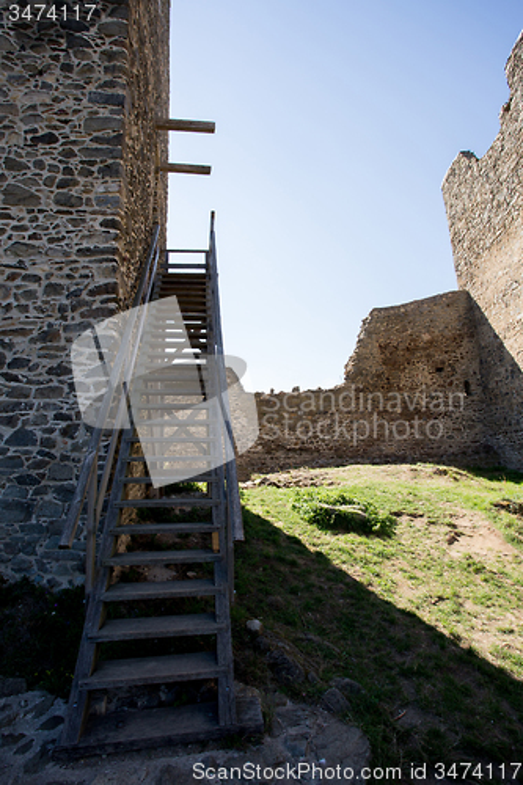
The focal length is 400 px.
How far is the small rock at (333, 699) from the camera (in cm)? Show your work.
Opposite edges: (323, 693), (348, 711)
Actual size ~ 23.2 cm
Apparent size = sqrt((348 - 323)**2 + (711 - 693)**2) = 31 px
Depth = focal length * actual size / apparent size = 400 * 23.2 / 31 = 299.4 cm
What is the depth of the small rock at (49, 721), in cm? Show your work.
Opposite edges: (40, 730), (62, 716)
Actual size ~ 19.0 cm
Apparent size = sqrt((62 - 40)**2 + (730 - 716)**2) = 26 px
Depth = focal length * actual size / apparent size = 400 * 19.0 / 26 = 292.3 cm
